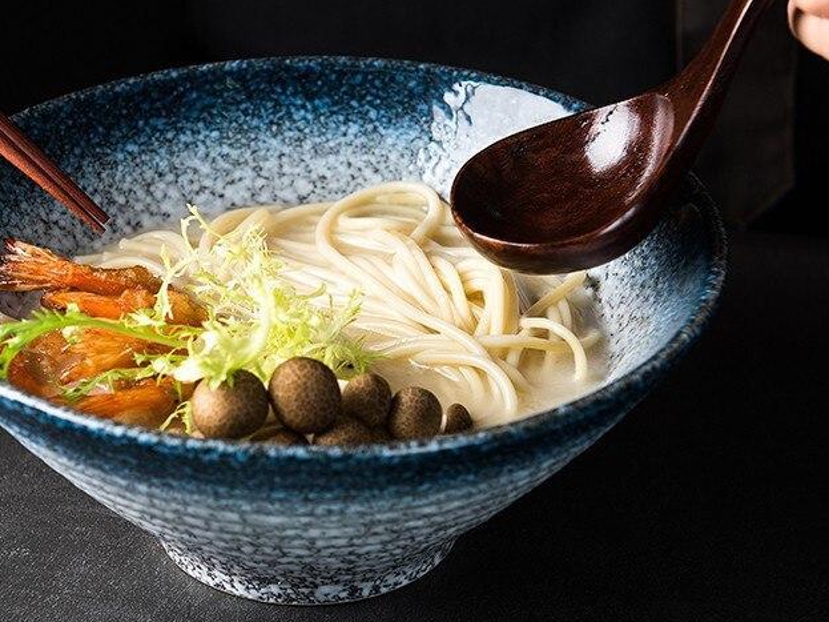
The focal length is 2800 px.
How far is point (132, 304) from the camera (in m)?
0.698
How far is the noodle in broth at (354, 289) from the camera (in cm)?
73.7
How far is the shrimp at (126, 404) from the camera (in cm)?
64.8
